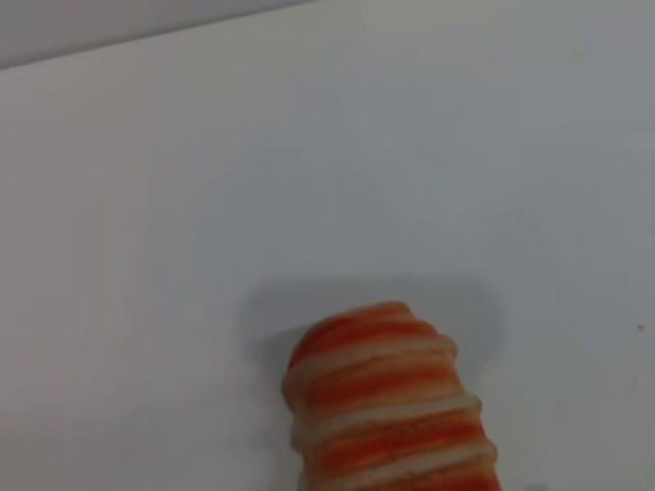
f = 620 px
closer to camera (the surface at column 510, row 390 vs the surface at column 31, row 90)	The surface at column 510, row 390
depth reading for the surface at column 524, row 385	26 centimeters
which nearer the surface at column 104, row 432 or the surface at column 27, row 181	The surface at column 104, row 432
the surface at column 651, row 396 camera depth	25 centimeters
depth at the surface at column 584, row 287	27 centimeters
